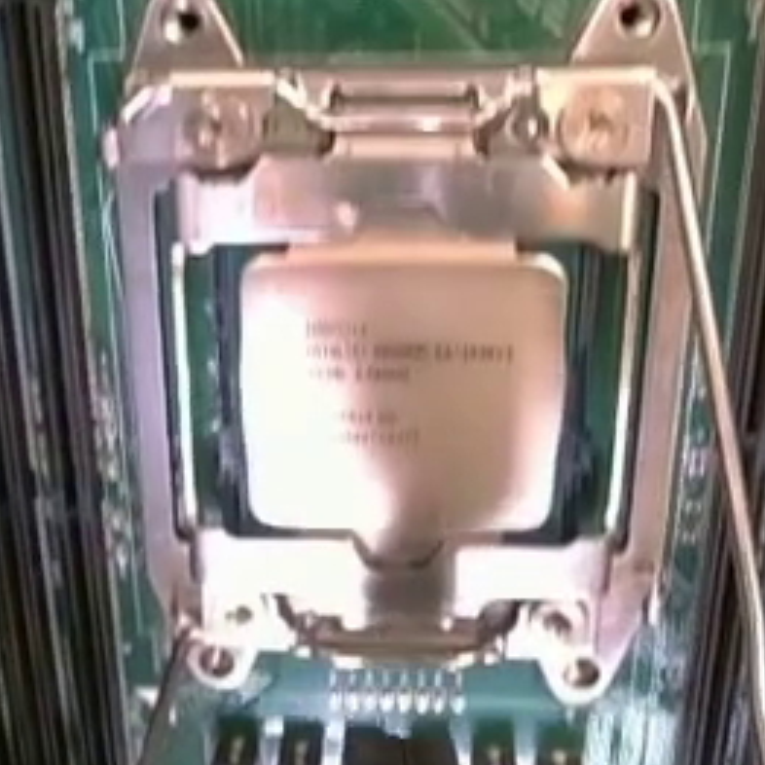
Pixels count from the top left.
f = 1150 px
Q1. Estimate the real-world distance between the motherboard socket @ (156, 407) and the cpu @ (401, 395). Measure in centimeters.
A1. In the real scene, the motherboard socket @ (156, 407) and the cpu @ (401, 395) are separated by 3.6 cm, point to point.

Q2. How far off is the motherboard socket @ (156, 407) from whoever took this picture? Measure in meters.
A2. Seen from the camera, the motherboard socket @ (156, 407) lies at a depth of 0.165 m.

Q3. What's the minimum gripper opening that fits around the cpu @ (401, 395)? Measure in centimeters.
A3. To grasp the cpu @ (401, 395), the gripper must open about 4.3 cm.

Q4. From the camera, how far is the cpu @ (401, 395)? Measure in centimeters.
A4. The range from the camera to the cpu @ (401, 395) is 15.4 cm.

